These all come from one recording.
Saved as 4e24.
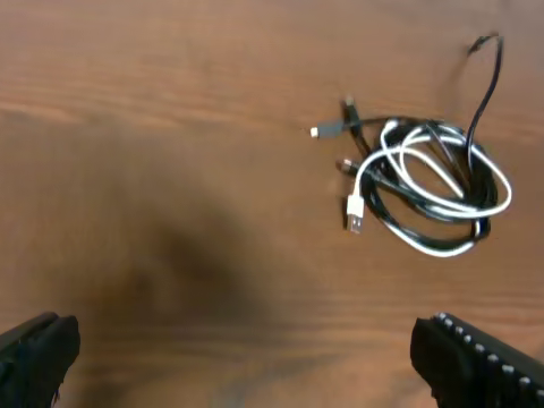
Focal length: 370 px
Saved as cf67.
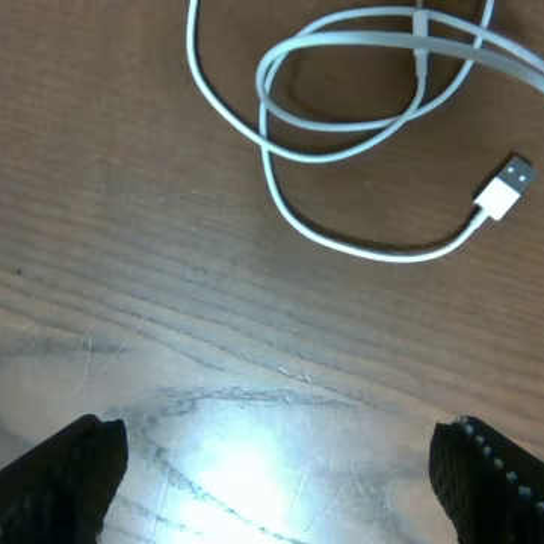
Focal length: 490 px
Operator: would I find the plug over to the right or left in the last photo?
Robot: Right
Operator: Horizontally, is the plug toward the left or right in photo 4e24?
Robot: Right
